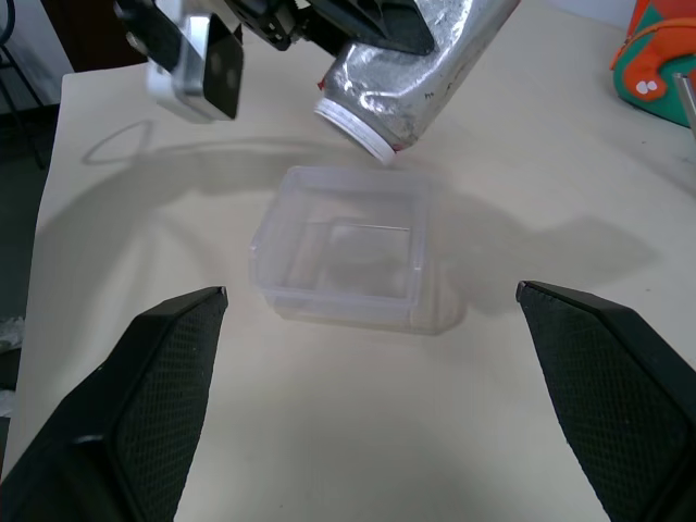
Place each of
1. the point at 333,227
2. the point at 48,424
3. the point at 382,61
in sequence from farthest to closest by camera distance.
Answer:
the point at 333,227, the point at 382,61, the point at 48,424

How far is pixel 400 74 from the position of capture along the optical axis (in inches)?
7.25

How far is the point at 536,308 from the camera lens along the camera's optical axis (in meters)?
0.097

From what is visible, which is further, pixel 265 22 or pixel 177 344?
pixel 265 22

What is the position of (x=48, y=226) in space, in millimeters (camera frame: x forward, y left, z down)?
(368, 251, -28)

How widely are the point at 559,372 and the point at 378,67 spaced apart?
0.482ft

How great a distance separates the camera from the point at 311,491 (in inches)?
7.95

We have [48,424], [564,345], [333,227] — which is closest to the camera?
[48,424]

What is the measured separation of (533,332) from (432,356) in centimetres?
16.0

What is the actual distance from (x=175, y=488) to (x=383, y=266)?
0.244 meters

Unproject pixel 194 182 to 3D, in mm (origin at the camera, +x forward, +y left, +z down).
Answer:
(399, 136, -71)

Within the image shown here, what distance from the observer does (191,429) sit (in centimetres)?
8.0

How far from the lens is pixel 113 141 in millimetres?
461

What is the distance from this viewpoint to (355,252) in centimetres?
32.0

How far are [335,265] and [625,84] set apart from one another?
1.278 feet

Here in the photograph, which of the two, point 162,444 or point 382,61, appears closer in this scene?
point 162,444

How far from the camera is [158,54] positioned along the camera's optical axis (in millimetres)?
191

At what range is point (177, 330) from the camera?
2.96 inches

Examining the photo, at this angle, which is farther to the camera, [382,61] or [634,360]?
[382,61]

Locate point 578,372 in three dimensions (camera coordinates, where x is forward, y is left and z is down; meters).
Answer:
(0.080, -0.043, 0.021)

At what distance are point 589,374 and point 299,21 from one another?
0.203m

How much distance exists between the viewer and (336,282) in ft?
0.987

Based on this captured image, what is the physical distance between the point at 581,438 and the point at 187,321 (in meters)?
0.075
